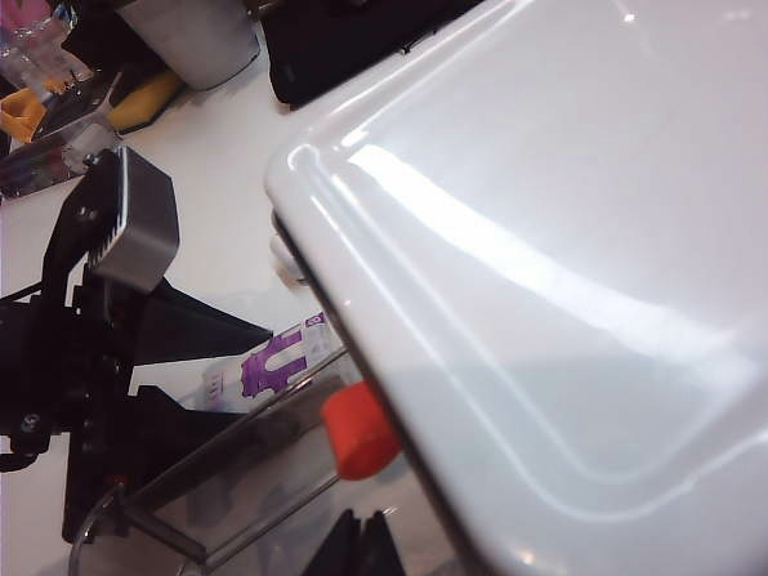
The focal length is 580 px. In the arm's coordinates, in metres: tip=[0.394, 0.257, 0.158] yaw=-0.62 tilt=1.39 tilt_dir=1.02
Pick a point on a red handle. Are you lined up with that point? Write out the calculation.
Red handle: pixel (357, 429)
Going straight down, the gripper lands: below the image
Error right in the image ≈ 0.003 m
Error up in the image ≈ 0.013 m
Image right, in the arm's axes = (cos(yaw), sin(yaw)) = (cos(-0.62), sin(-0.62)) = (0.814, -0.581)
Image up, in the arm's axes = (-sin(yaw), cos(yaw)) = (0.581, 0.814)
Move = error right × image right + error up × image up = 0.003 × (0.814, -0.581) + 0.013 × (0.581, 0.814) = (0.010, 0.009) m
Target = tip + move = (0.394, 0.257) + (0.010, 0.009) = (0.404, 0.266) m
Length of the move = √(0.010² + 0.009²) = 0.013 m
Lined up (within 0.02 m)? 0.013 < 0.02, so yes
